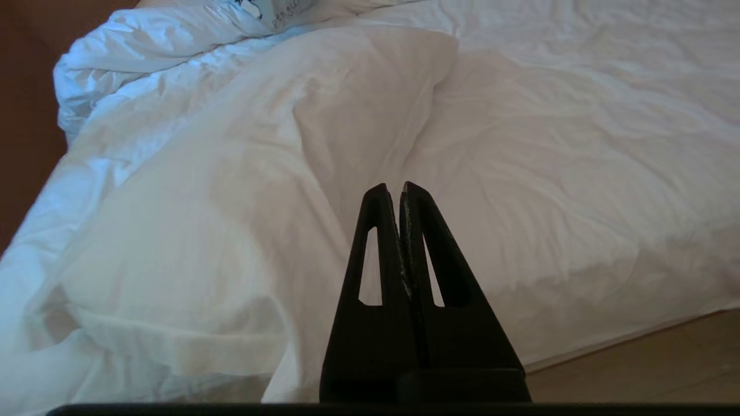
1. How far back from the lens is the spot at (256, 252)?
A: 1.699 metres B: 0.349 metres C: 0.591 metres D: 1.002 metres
B
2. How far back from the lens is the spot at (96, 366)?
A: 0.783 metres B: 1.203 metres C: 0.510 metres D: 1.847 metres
C
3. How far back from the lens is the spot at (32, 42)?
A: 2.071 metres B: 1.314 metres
A
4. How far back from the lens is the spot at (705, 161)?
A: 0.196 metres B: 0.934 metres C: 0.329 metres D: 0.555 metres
D
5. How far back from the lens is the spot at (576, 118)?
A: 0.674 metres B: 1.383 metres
A
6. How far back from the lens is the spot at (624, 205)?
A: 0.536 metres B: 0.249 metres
A
